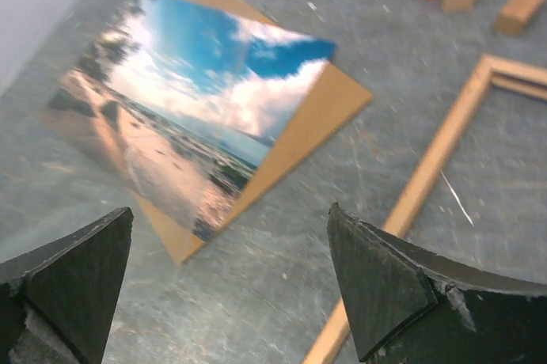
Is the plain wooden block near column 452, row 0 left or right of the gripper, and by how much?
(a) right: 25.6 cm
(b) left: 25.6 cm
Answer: (a)
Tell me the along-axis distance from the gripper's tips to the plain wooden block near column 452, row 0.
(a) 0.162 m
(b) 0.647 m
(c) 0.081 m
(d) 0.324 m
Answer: (d)
